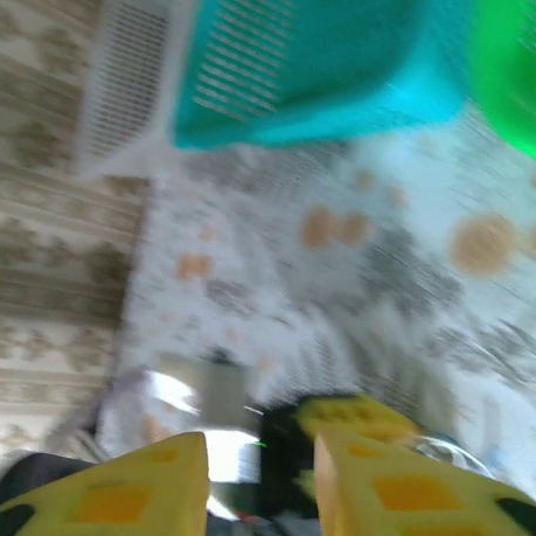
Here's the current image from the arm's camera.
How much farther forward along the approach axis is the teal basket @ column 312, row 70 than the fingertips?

The teal basket @ column 312, row 70 is 16.0 inches ahead.

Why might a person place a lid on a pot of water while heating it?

A lid retains heat, which helps the water to boil sooner.

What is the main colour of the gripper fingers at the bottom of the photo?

The gripper fingers are mainly yellow.

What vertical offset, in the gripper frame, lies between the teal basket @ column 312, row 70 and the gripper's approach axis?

The teal basket @ column 312, row 70 is 2.7 inches up.

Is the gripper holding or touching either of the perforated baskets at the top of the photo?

No, neither of them.

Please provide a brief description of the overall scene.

The blurry photo shows a pale surface with a grey and orange pattern, with a teal basket, a white perforated basket and part of a bright green object near the top. A beige and brown patterned surface runs along the left side. The gripper's fingers appear at the bottom, near a shiny silver object and some dark shapes.

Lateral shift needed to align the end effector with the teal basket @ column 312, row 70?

2.2 inches to the right, roughly.

